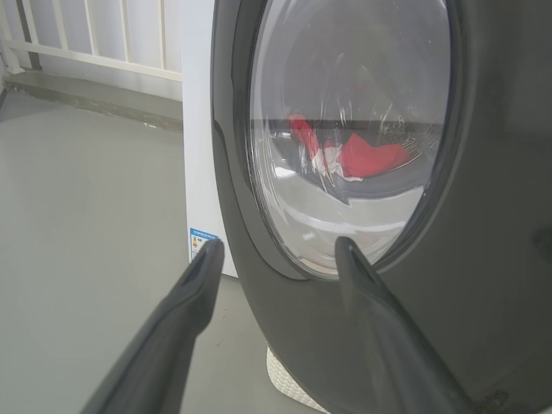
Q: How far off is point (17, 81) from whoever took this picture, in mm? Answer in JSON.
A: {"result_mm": 1397}
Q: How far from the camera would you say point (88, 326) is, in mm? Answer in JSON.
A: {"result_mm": 536}
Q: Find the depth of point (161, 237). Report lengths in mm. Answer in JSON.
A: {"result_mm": 781}
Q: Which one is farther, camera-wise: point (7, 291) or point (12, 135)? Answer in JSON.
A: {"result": "point (12, 135)"}
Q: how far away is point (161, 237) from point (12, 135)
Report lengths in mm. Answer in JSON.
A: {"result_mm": 928}
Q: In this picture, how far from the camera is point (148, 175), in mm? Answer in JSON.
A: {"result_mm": 1038}
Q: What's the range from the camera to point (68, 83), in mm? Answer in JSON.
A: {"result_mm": 1442}
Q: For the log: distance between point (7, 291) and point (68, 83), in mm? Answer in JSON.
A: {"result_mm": 1294}
